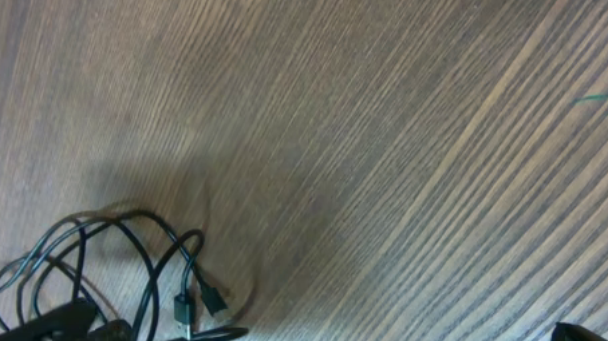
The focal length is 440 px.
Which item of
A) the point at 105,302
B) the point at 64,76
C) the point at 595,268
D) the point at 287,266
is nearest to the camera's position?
the point at 595,268

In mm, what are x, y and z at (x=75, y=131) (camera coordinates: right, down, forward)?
(-149, -25, 302)

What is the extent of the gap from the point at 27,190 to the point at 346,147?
252mm

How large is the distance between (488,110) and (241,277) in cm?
17.0

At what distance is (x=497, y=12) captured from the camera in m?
0.179

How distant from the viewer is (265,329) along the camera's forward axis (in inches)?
10.50

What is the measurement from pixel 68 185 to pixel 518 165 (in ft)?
0.946

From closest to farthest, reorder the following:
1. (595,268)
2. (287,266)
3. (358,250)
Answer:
(595,268)
(358,250)
(287,266)

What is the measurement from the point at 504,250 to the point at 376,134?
0.083 metres

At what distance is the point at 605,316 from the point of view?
182mm

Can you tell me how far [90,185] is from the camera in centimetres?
30.6

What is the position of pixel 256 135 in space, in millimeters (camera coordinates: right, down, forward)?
(-25, -19, 242)

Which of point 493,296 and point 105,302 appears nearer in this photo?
point 493,296

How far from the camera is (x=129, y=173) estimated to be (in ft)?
0.948

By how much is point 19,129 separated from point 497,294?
330 millimetres

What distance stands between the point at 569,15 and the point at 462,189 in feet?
0.280

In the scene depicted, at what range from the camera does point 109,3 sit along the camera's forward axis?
0.268 metres

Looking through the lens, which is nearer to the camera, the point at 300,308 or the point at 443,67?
the point at 443,67

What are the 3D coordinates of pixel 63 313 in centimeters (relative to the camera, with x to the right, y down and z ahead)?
(-12.1, 7.3, 23.0)

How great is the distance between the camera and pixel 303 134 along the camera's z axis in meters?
0.230

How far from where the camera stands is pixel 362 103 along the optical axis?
8.37 inches

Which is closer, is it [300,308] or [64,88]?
[300,308]

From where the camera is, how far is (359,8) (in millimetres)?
204
